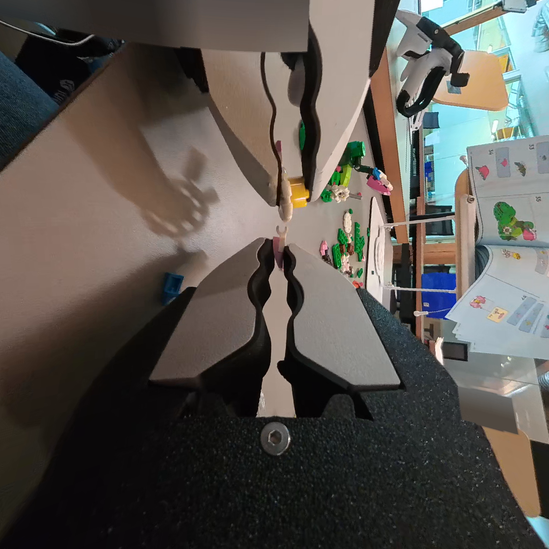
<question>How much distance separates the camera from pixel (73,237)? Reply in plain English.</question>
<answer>Looking through the camera, pixel (73,237) is about 0.086 metres away.</answer>
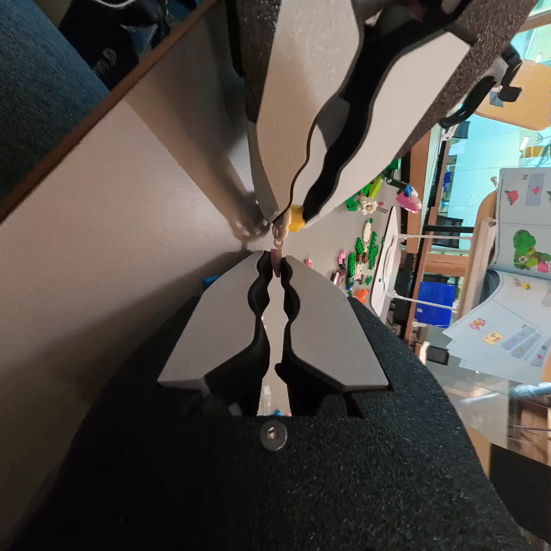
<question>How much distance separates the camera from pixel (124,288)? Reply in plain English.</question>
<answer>Looking through the camera, pixel (124,288) is about 0.082 metres away.</answer>
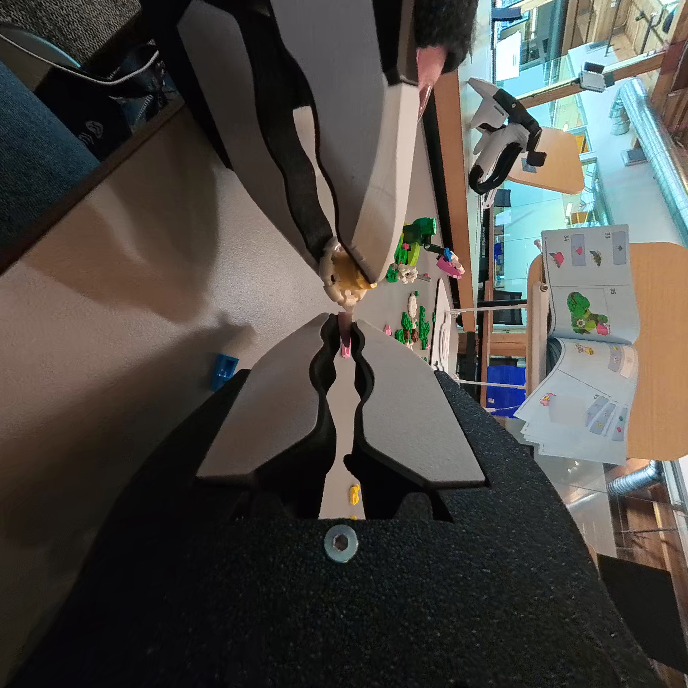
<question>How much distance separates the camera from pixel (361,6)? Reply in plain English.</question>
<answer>Looking through the camera, pixel (361,6) is about 0.062 metres away.</answer>
